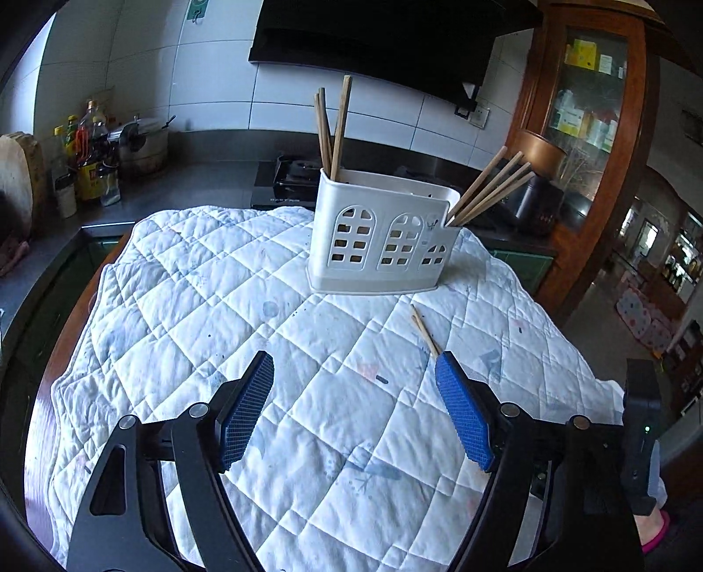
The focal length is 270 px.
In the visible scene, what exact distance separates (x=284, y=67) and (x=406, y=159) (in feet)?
2.024

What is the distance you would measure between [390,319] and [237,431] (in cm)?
26.6

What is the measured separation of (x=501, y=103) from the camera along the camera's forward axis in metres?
0.939

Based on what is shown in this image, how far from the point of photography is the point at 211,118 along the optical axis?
74.1 cm

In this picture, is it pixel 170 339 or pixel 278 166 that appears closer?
pixel 170 339

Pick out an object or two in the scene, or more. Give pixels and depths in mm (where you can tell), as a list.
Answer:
- quilted cloth (246,308): 288 mm
- stove (290,176): 699 mm
- pot (141,145): 532 mm
- wooden cabinet (584,132)
- white utensil holder (379,233): 302 mm

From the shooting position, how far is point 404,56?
708 millimetres

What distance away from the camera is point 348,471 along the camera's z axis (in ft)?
0.570

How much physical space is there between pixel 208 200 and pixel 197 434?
61.9 centimetres

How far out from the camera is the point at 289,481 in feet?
0.515

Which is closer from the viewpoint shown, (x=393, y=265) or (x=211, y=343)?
(x=211, y=343)

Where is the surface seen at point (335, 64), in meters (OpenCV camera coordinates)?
(-0.065, -0.739, 0.689)

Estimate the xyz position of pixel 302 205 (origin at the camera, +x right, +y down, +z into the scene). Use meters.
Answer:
(-0.120, -0.182, 0.597)

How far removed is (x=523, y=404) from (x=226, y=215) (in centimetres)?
54.6

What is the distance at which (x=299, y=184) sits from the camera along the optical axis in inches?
27.34

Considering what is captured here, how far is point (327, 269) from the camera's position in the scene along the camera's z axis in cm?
32.2

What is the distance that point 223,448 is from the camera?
2.47 inches

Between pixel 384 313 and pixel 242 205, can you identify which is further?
pixel 242 205
